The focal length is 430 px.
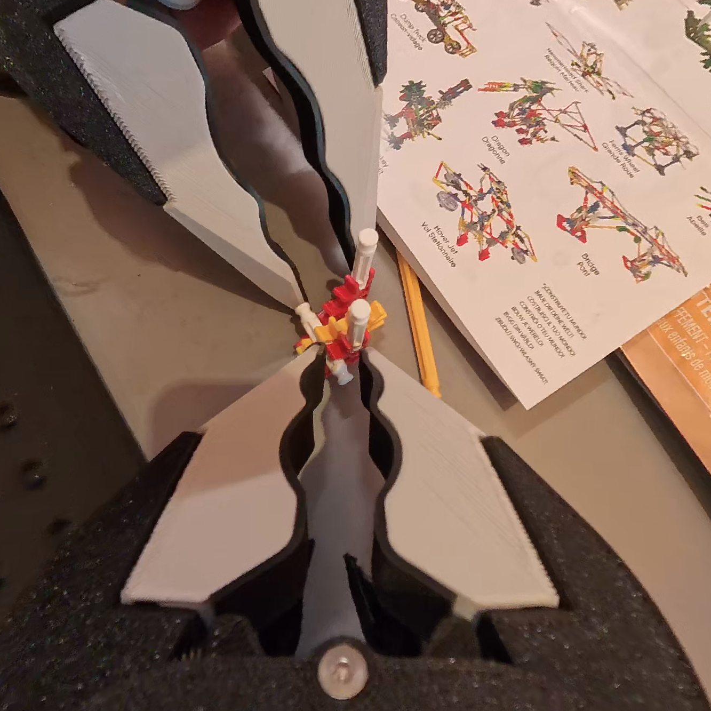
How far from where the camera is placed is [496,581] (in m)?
0.063

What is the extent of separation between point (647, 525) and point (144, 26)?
220 millimetres

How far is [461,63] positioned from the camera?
19.6 centimetres

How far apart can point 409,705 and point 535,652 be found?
20 mm

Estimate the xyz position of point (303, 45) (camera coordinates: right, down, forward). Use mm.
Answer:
(-14, -78, 119)

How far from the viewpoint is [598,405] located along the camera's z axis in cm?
17.5

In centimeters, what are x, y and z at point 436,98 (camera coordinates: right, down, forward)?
(3.3, -10.4, 19.0)

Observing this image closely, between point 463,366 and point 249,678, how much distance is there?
0.472 feet

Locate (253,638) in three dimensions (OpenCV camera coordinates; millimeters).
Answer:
(-14, 39, 55)

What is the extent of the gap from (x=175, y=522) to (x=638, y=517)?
0.562 ft

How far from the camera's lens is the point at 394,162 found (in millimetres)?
181

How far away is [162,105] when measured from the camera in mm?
113

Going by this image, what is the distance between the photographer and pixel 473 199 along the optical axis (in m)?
0.179

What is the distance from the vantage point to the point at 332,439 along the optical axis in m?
0.163

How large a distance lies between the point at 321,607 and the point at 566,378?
12.2 centimetres

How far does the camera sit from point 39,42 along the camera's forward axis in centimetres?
9.8

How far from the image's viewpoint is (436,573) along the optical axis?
6.4 centimetres

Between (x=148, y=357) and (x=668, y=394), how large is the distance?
0.657ft
